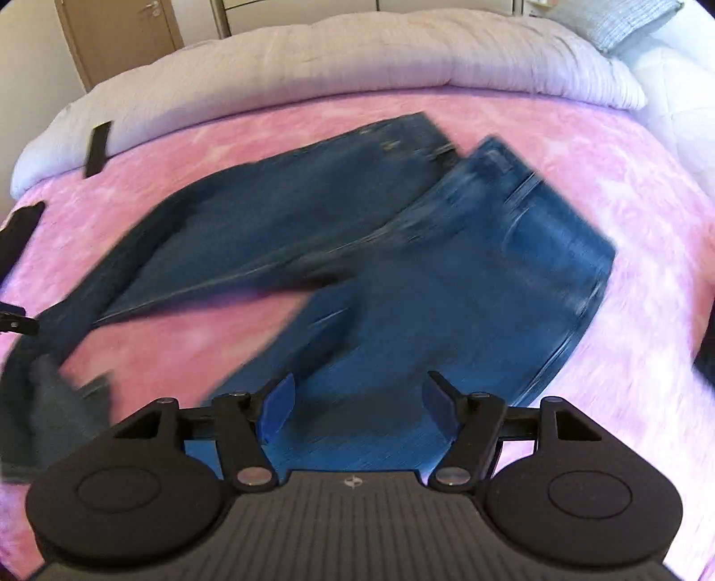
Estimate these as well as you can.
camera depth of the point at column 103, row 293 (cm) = 34.9
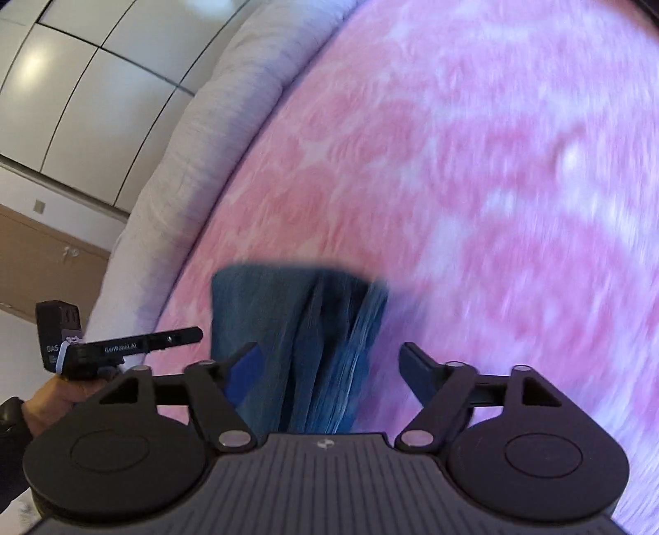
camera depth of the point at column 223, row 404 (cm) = 7.0
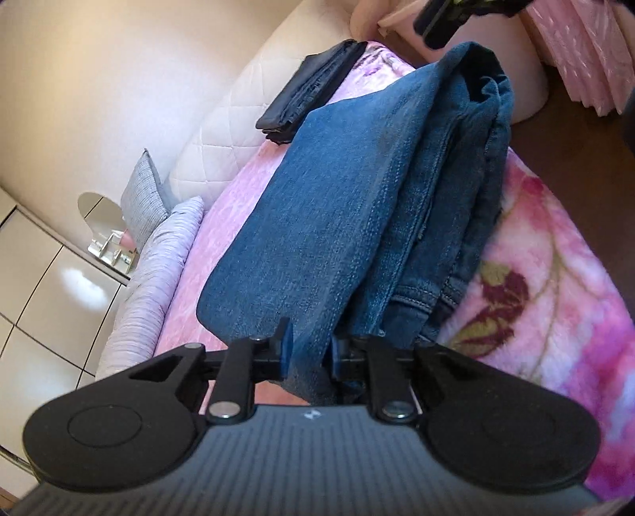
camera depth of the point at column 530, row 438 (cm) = 4.1
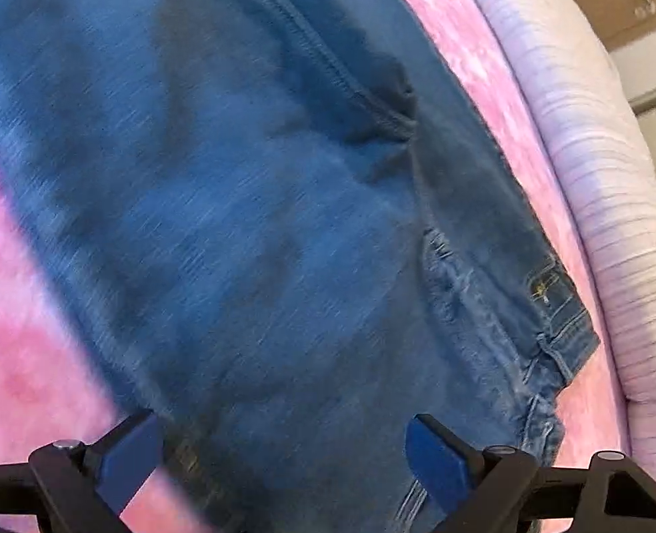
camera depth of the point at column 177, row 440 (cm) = 15.5
